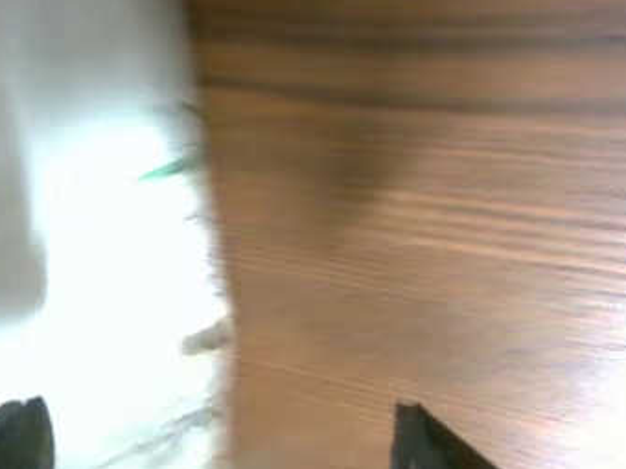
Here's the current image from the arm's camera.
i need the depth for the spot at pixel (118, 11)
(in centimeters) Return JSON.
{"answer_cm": 10.6}
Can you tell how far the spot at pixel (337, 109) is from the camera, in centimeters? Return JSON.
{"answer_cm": 11.2}
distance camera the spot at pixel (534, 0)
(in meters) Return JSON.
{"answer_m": 0.096}
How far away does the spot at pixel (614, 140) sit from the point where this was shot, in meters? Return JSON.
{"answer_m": 0.103}
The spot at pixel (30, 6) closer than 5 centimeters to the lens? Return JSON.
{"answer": false}
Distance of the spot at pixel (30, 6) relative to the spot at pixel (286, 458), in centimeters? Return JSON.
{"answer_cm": 12.8}
